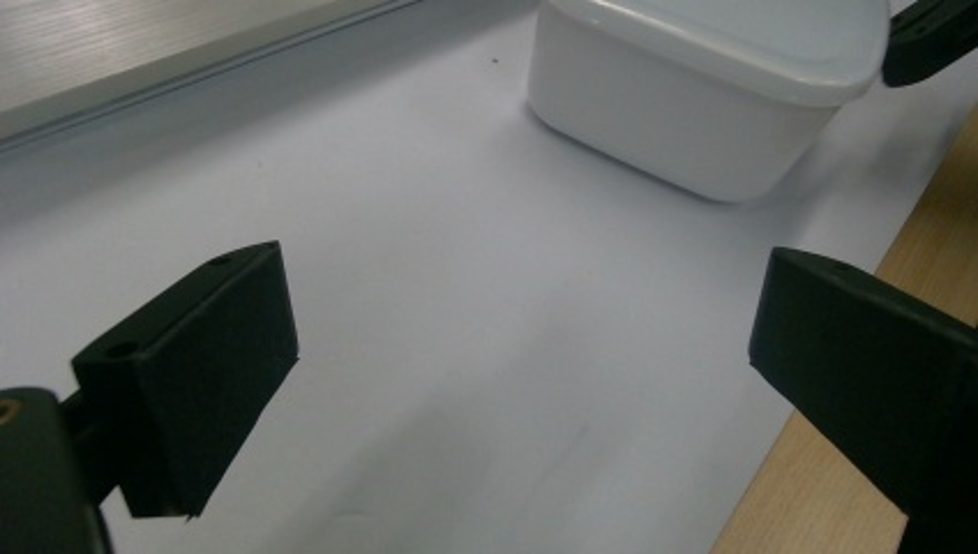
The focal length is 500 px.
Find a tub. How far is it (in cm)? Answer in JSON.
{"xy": [704, 93], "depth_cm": 17.4}
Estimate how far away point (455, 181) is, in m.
0.202
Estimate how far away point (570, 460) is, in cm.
14.3
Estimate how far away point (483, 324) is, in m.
0.165
